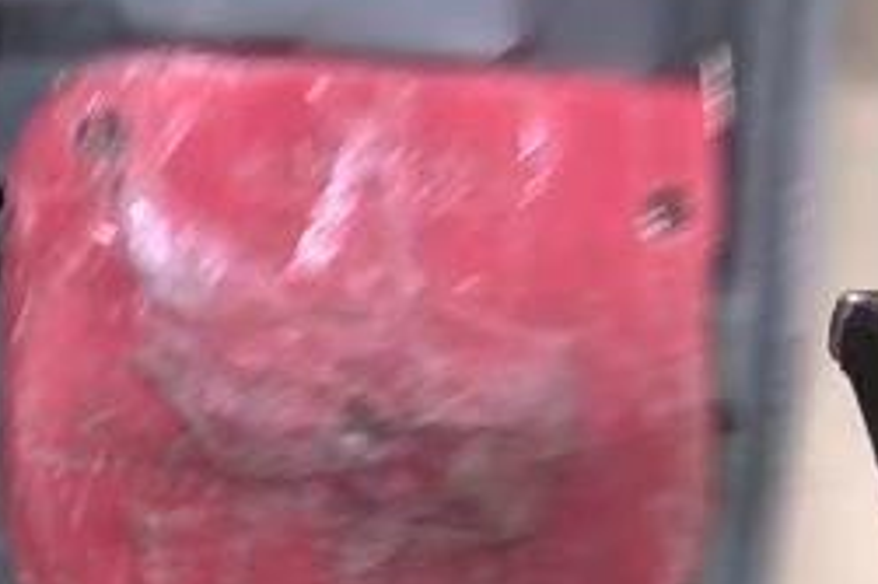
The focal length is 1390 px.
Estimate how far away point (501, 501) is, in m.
0.110
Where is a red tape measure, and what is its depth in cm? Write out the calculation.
Position in the image: (362, 424)
Opposite edges: (1, 416), (714, 437)
Span in the image = √((714 - 1)² + (437 - 416)²) = 713 px
Real span ≈ 5.7 cm
Depth = focal length · real span / span in the image = 1390 · 5.7 / 713 = 11.1 cm
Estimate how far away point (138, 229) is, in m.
0.108
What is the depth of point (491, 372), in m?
0.111
